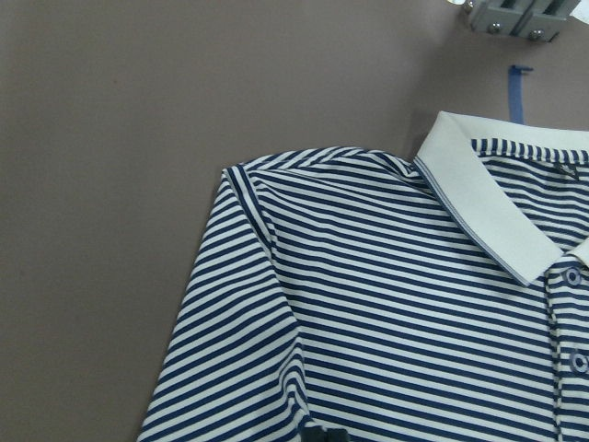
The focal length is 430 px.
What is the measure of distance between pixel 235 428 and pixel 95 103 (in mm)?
225

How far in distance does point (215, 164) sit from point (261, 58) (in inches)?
3.74

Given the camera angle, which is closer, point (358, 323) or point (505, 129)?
point (358, 323)

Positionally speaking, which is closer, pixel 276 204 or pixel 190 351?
pixel 190 351

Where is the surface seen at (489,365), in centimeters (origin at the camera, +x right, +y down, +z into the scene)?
(11.4, 8.3, 25.0)

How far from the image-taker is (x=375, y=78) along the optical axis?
322mm

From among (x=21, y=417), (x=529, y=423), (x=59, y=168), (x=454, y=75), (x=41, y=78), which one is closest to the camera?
(x=21, y=417)

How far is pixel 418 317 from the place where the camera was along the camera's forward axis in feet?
0.85

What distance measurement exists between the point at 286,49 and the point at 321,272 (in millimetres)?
174

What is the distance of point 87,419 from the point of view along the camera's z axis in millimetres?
222

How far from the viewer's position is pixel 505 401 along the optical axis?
24.3 centimetres

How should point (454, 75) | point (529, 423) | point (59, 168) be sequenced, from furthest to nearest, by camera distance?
point (454, 75)
point (59, 168)
point (529, 423)

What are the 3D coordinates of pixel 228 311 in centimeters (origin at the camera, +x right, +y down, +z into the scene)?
(-3.8, 5.0, 24.4)

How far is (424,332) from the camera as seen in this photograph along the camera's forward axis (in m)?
0.26

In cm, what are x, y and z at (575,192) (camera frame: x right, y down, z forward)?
(19.7, -2.1, 29.9)

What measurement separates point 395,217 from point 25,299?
0.23 m

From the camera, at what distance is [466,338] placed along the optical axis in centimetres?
25.6

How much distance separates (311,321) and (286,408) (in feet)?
0.16

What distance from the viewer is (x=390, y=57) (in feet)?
1.08

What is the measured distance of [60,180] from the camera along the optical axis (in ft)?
0.88

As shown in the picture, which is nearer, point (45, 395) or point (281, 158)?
point (45, 395)

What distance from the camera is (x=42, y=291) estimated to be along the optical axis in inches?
9.55

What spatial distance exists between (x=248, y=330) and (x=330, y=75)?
0.641 ft
